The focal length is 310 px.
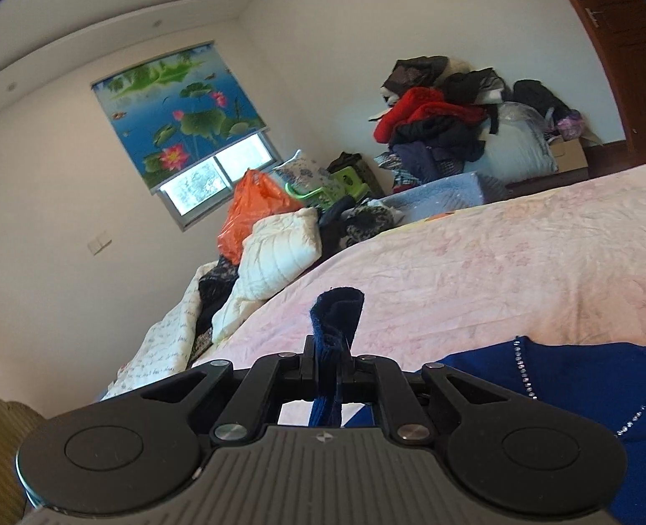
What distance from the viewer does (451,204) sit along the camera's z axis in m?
0.878

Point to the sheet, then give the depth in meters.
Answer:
(494, 282), 0.430 meters

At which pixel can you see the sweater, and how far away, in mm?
(557,386), 233 mm

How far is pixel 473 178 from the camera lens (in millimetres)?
838

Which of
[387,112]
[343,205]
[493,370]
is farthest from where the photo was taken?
[387,112]

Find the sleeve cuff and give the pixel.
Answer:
(338, 315)

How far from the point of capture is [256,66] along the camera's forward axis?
2613 millimetres

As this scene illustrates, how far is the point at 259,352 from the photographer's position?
65.5 centimetres

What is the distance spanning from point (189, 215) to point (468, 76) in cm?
221.3

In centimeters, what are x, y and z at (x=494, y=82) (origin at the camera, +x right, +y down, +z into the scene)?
(110.4, -116.6, 153.8)

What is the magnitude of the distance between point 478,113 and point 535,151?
40.5 cm

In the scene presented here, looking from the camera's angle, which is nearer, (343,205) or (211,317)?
(211,317)

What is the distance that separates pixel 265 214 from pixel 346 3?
6.827 feet

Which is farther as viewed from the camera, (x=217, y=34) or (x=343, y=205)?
(x=217, y=34)

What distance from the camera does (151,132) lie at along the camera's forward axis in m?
2.043

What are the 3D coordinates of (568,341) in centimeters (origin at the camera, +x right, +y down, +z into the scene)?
(27.9, 8.8, 26.4)

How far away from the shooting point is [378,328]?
50.6 cm

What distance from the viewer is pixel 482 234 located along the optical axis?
0.561 meters

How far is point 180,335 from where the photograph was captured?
99.8 cm

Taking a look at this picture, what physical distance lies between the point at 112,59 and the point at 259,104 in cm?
150.9
